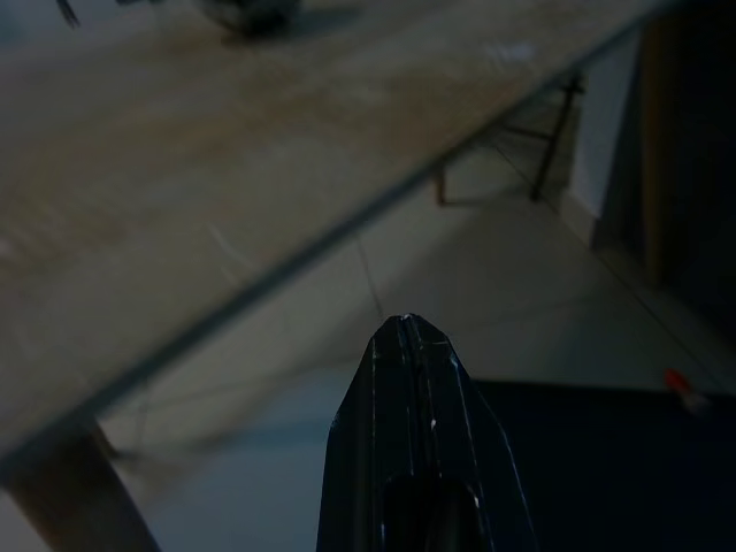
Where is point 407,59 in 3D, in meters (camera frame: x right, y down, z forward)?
(0.026, -0.135, 0.286)

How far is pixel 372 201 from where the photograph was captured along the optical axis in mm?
174

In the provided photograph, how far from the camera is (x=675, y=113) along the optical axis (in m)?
0.811

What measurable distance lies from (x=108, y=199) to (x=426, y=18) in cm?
26.6

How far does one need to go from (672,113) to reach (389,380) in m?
0.956

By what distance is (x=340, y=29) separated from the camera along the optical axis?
36.7cm

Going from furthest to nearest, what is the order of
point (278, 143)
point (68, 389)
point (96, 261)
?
point (278, 143) → point (96, 261) → point (68, 389)

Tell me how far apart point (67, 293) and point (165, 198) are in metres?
0.060

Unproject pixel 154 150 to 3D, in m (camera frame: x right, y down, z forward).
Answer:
(-0.112, -0.066, 0.242)

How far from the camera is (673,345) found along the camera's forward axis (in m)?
0.940

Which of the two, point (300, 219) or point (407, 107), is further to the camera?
point (407, 107)

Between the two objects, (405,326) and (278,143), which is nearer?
(405,326)

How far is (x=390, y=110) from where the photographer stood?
0.234m

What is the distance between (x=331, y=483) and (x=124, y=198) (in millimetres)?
181

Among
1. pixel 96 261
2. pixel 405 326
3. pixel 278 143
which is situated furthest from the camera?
pixel 278 143

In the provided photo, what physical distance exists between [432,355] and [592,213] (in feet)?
3.893

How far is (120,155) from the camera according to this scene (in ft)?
0.800

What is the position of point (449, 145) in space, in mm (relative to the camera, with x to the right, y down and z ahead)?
(36, -55, 197)

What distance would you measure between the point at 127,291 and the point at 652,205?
999mm

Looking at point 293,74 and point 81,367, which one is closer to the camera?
point 81,367

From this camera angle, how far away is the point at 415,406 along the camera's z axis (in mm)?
74

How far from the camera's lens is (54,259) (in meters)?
0.176

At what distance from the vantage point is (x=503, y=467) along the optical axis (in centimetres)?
6.6
